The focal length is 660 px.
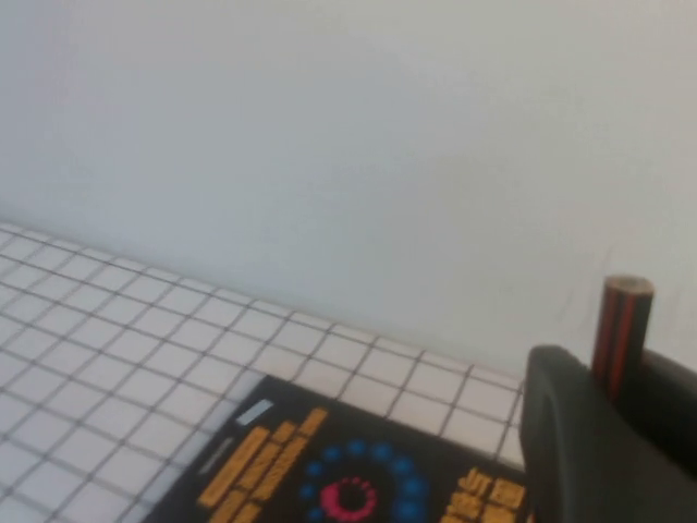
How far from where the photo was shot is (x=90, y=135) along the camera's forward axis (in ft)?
2.302

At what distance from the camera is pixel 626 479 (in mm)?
66

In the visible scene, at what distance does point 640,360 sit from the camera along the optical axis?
0.108m

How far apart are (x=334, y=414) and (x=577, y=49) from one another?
32.2 centimetres

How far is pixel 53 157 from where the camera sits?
75.2cm

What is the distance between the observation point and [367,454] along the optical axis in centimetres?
50.0

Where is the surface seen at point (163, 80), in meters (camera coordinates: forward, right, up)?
(0.611, -0.162, 0.175)

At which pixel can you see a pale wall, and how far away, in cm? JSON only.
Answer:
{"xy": [327, 131], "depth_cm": 55.5}

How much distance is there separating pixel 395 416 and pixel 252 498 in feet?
0.501

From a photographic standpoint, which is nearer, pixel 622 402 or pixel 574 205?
pixel 622 402

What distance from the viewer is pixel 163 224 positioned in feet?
2.385

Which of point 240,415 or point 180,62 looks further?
point 180,62

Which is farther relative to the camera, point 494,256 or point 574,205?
point 494,256

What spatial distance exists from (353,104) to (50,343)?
0.392 meters

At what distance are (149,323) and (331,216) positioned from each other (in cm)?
23.3

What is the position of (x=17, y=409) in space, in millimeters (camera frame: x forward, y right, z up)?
(595, -289, -126)

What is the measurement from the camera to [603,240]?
1.619 feet

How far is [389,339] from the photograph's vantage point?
2.140ft
